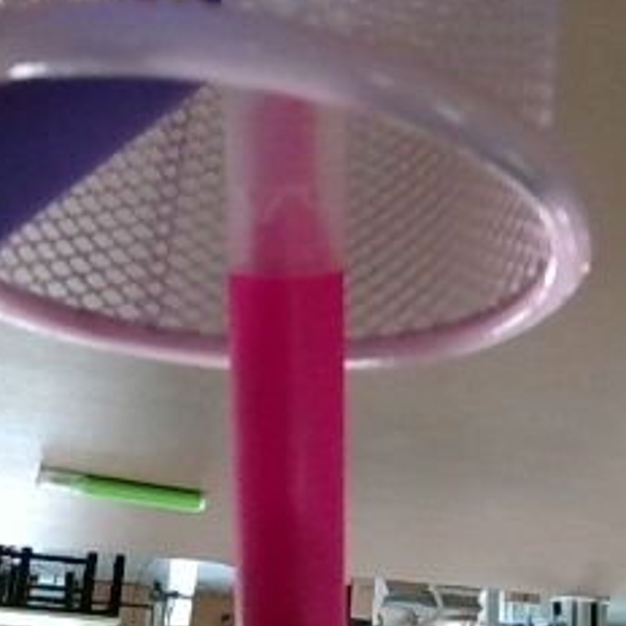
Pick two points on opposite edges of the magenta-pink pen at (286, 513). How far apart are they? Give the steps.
Physical size ≈ 1.3 cm
Edges: (239, 514), (344, 512)
Size in pixels = √((344 - 239)² + (514 - 512)²) = 105 px
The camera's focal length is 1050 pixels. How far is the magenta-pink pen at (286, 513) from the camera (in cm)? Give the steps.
Distance = focal length × physical size / size in pixels = 1050 × 1.3 / 105 = 13.0 cm
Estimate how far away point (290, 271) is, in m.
0.121
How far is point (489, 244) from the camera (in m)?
0.132
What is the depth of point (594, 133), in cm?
27.2
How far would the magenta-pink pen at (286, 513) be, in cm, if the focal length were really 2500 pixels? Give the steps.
Distance = focal length × physical size / size in pixels = 2500 × 1.3 / 105 = 31.0 cm
